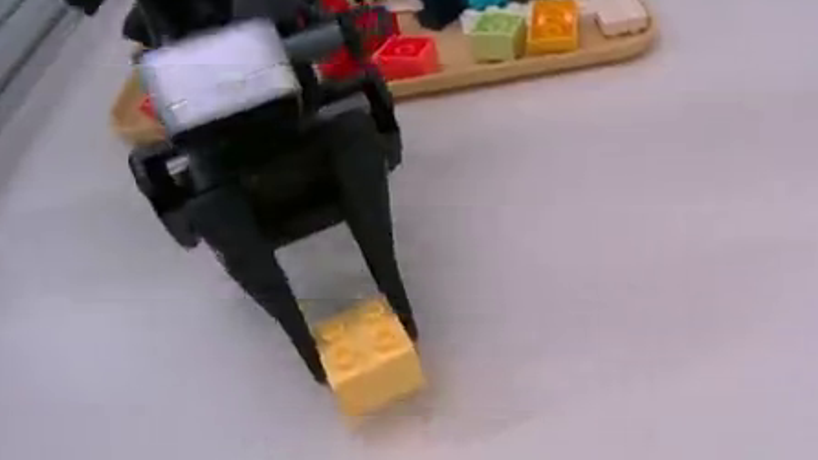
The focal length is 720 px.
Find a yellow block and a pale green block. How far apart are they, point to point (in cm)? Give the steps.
Yellow block: at (365, 345), depth ≈ 26.5 cm
Pale green block: at (499, 30), depth ≈ 48.8 cm
Difference in the image plane ≈ 18.9 cm
Depth difference = 48.8 − 26.5 = 22.3 cm
Distance = √(difference in the image plane² + depth difference²) = √(18.9² + 22.3²) = 29.2 cm
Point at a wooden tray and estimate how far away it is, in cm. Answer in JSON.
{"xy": [459, 74], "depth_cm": 47.2}
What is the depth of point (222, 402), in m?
0.31
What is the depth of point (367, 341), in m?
0.27
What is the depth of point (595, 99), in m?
0.46
